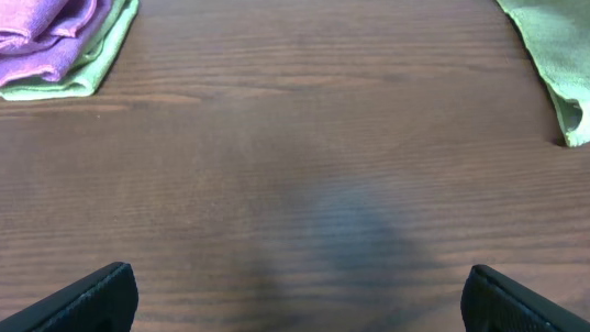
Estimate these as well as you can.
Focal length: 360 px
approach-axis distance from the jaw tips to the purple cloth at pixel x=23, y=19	20.4 cm
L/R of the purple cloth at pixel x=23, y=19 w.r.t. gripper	Left
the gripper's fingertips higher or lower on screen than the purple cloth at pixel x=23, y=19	Lower
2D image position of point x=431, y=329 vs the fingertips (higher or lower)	Lower
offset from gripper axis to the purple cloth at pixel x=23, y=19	19.9 cm to the left / 4.9 cm up
